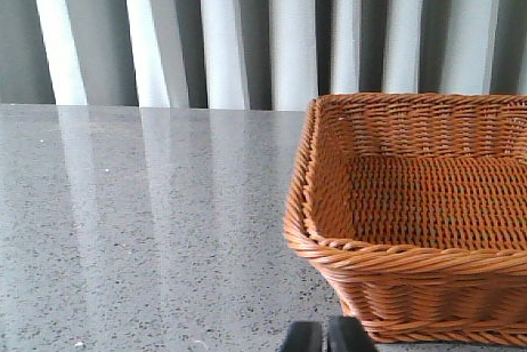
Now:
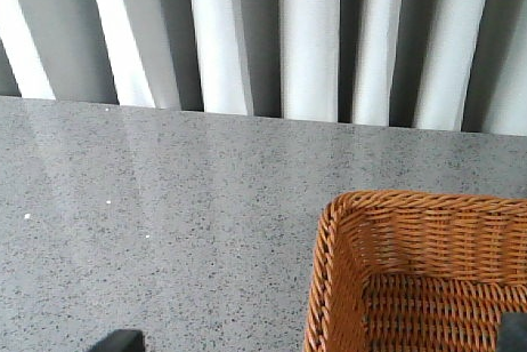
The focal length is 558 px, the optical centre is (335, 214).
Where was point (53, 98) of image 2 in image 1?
[83, 104]
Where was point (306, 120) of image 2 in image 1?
[293, 111]
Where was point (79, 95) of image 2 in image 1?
[106, 100]
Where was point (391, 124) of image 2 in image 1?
hidden
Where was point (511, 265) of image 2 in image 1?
[459, 144]
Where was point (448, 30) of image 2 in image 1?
[399, 23]
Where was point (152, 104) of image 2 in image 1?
[167, 105]
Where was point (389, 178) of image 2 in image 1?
hidden
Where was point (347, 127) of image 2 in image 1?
hidden
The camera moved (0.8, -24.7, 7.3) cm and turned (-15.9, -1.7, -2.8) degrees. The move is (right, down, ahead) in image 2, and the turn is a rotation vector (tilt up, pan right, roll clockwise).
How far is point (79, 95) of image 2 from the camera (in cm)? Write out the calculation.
Same point in image 1: (106, 100)
Lens distortion: small
Without the rotation = (106, 100) rotated by (15.9, 1.7, 2.8) degrees = (112, -85)
Disparity in y = -85 - 95 = -180 px
Pixels from centre = -85 - 214 = -299 px
Depth = (focal length · move down - pixels from centre · move ahead) / disparity = (558 · (-24.7) - (-299) · 7.3) / (-180) = (-13782.6 - (-2182.7)) / (-180) = -11599.9 / (-180) = 64.4 cm
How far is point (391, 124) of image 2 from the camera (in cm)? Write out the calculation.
Same point in image 1: hidden, so can't triangulate
Depth by eye ≈ 63.9 cm
